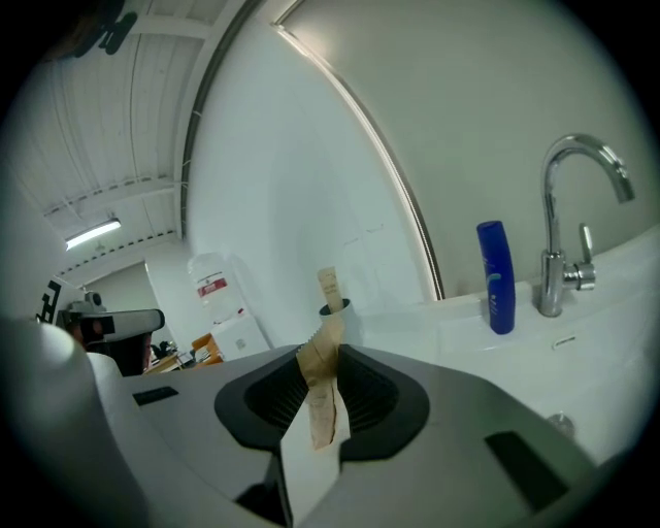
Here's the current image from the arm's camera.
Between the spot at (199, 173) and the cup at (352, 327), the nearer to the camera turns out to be the cup at (352, 327).
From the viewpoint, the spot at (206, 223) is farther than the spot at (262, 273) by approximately 48.5cm.
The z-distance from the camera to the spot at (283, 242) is 55.3cm.
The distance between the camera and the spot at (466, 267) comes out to 33.7cm.
